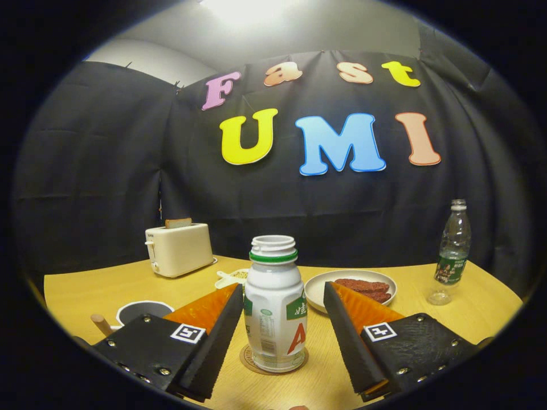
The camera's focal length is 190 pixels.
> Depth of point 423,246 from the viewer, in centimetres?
Close to 59.9 centimetres.
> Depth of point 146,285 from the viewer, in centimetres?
Close to 42.6 centimetres.
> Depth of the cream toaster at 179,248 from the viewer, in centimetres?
Close to 55.4 centimetres.
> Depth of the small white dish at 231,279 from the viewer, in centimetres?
Close to 46.4 centimetres.
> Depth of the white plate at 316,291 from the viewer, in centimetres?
Close to 34.8 centimetres.
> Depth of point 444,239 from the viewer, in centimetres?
Close to 22.9 centimetres.
